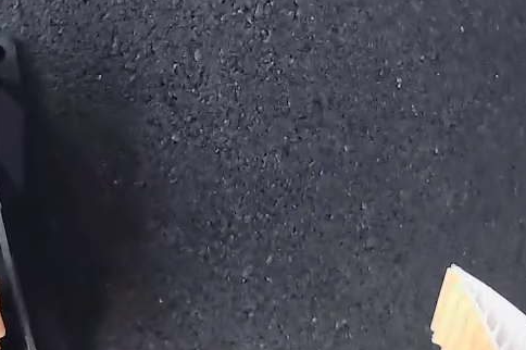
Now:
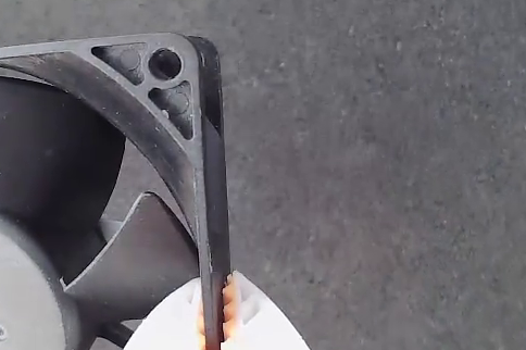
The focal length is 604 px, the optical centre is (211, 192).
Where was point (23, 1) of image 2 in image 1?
out of view
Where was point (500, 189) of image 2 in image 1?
[401, 252]
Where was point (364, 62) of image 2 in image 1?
[141, 92]
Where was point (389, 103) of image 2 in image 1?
[192, 152]
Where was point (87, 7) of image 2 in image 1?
out of view
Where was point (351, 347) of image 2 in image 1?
out of view
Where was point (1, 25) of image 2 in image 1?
out of view
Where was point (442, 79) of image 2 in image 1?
[281, 95]
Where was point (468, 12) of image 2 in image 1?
out of view
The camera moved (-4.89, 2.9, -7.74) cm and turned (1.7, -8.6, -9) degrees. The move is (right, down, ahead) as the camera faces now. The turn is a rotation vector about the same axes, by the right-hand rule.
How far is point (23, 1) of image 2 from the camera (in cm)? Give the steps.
Match in image 1: out of view, so can't triangulate
Estimated depth ≈ 22.3 cm
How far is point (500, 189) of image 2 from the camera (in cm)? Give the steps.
Match in image 1: (401, 252)
Lens distortion: too large to triangulate
Estimated depth ≈ 21.1 cm
